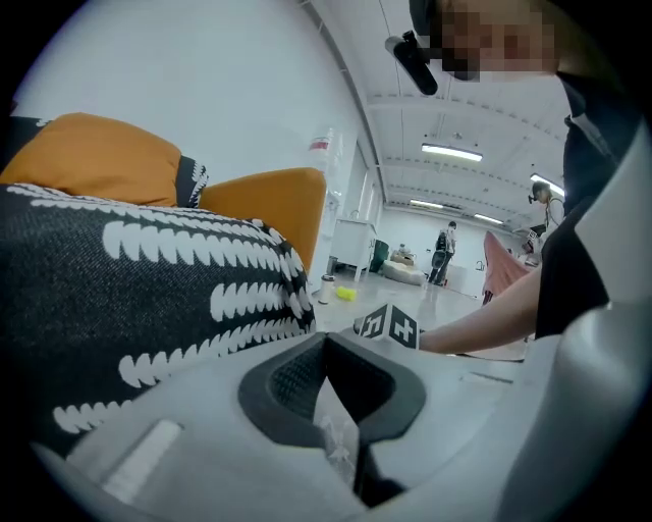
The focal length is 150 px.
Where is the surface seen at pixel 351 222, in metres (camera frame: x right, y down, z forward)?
(0.396, -0.546, 2.294)

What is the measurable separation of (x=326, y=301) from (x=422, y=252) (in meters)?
5.92

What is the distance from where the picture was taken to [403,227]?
5.89 meters

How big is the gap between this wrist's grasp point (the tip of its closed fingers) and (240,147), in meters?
0.98

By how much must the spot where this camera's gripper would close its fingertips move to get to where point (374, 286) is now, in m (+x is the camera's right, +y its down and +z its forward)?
(0.680, 0.354, 2.004)

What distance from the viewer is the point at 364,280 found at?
94.08 inches

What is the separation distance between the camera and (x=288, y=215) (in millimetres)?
353

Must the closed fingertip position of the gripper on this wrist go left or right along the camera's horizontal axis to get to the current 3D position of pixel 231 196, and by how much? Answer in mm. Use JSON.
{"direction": "left", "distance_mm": 307}

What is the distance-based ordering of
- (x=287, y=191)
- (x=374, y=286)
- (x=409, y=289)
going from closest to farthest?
(x=287, y=191) < (x=374, y=286) < (x=409, y=289)

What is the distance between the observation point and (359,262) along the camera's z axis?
2.23m

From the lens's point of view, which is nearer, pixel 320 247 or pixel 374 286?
pixel 320 247

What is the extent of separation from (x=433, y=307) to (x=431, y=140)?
3.48 meters

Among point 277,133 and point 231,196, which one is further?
point 277,133

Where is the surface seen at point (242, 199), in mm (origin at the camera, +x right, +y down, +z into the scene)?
(-244, -174, 406)

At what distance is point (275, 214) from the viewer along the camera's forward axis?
364 mm

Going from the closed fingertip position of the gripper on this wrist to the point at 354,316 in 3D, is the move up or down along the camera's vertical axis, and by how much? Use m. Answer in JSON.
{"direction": "down", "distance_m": 0.342}

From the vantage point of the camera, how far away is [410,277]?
3.01 meters

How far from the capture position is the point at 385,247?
365.8 centimetres

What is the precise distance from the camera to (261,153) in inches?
31.17

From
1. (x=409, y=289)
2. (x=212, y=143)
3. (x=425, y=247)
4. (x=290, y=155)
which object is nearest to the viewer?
(x=212, y=143)

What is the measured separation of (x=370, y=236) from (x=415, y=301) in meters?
1.18

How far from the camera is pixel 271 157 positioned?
0.86 metres

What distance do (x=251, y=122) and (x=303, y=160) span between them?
54.8 cm

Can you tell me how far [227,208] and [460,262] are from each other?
23.409 ft

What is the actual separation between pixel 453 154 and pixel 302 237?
4.13 m

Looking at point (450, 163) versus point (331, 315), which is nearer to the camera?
point (331, 315)

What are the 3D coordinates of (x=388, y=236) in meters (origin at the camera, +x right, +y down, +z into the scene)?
(2.589, -0.929, 6.067)
